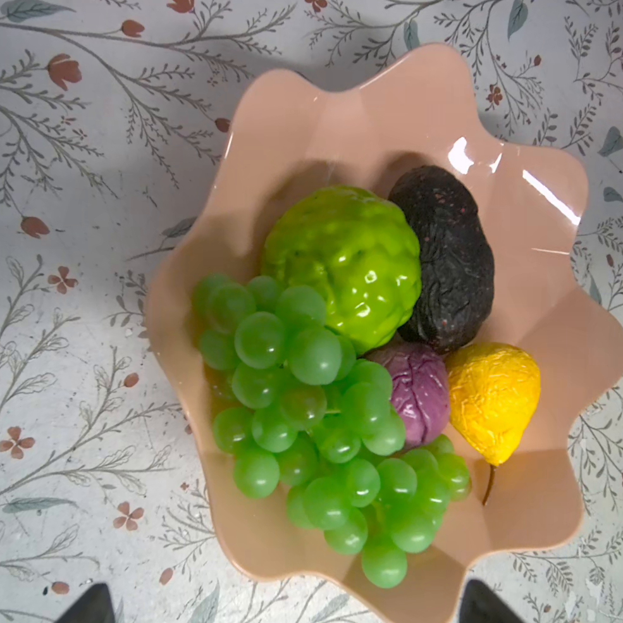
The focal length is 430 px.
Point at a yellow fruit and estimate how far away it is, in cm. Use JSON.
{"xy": [493, 371], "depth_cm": 21.7}
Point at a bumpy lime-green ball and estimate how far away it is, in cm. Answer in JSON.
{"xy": [341, 245], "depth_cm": 17.3}
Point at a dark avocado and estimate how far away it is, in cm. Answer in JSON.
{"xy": [437, 202], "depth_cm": 20.7}
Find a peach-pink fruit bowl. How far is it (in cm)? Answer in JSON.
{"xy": [311, 139], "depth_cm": 20.3}
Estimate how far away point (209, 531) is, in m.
0.230
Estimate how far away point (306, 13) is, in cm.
25.3
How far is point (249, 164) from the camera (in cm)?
18.6
